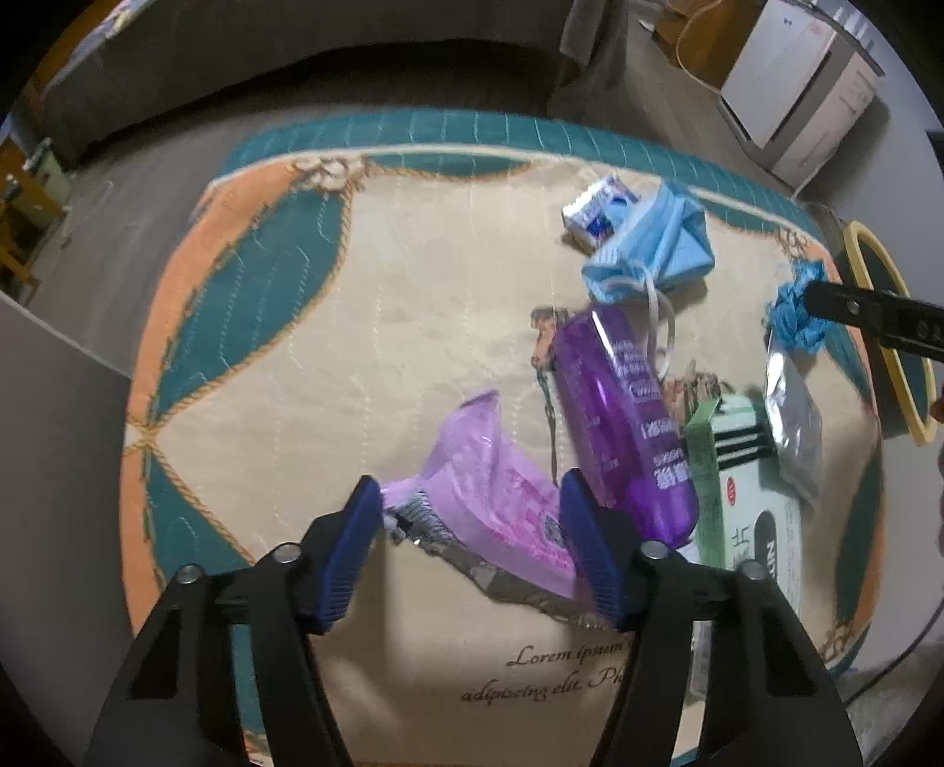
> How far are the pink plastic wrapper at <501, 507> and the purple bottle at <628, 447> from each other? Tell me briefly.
It's about 0.044 meters.
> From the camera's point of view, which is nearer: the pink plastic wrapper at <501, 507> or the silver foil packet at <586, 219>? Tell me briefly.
The pink plastic wrapper, it seems.
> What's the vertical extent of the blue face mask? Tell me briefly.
I'd say 0.037 meters.
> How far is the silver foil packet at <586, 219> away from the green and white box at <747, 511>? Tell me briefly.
They're about 0.145 meters apart.
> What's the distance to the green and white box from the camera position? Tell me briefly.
I'd estimate 0.104 meters.
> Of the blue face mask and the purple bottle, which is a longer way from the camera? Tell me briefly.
It would be the blue face mask.
